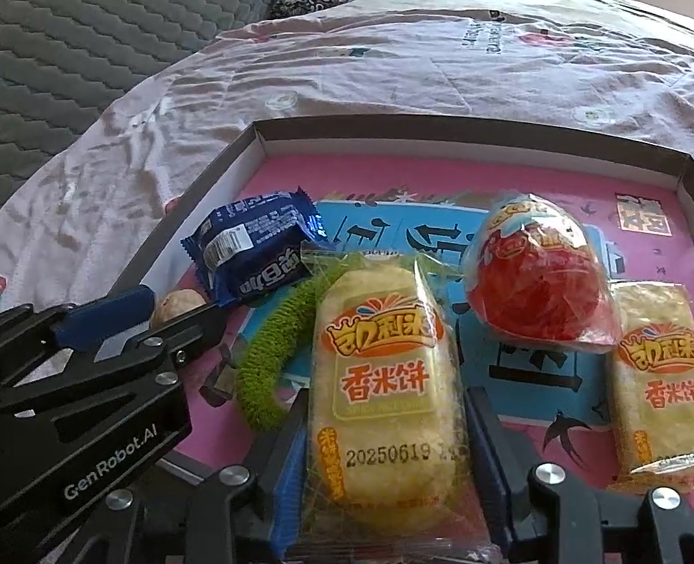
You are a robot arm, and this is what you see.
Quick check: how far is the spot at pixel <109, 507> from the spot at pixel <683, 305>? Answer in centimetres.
19
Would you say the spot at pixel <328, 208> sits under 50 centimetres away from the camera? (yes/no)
yes
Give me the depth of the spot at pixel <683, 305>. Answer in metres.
0.11
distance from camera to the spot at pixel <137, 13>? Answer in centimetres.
58
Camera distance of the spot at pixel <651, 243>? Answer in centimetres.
17
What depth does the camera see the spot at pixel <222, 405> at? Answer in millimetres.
163
